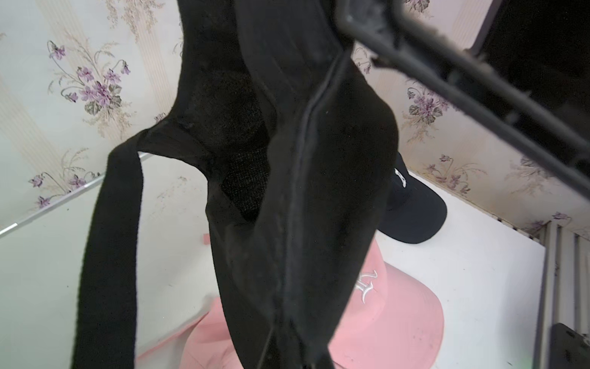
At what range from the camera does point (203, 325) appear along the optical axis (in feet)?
1.050

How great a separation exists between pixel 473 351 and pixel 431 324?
0.088 m

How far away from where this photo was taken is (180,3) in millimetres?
103

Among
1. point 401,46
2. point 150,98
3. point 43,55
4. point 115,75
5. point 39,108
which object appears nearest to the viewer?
point 401,46

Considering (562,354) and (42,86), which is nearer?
(562,354)

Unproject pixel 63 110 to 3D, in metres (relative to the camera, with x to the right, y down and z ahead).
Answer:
(-0.387, -0.117, 0.429)

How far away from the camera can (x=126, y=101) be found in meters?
0.502

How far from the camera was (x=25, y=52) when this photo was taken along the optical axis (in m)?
0.363

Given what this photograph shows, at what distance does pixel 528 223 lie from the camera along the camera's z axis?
0.547 meters

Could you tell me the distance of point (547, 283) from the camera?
1.413ft

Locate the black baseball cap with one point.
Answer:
(312, 194)

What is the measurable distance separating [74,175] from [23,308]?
0.228 metres

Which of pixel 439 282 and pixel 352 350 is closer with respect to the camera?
pixel 352 350

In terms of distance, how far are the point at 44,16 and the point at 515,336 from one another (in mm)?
804

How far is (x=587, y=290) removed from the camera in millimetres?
428

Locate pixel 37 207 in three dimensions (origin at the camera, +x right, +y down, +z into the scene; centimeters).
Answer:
(-45.5, 3.7, 45.3)

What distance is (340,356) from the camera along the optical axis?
32.2 centimetres

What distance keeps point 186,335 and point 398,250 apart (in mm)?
349
